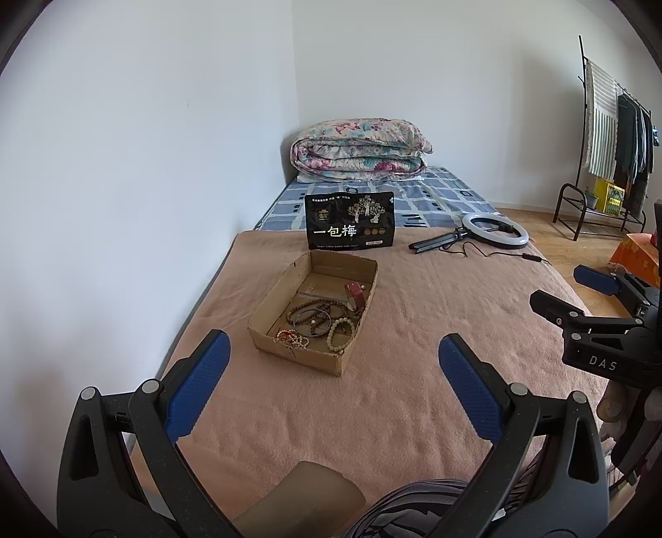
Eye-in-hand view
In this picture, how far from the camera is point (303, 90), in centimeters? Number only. 142.6
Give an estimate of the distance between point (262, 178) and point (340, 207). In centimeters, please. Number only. 49.1
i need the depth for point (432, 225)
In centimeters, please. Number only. 82.1
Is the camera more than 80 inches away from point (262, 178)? nope
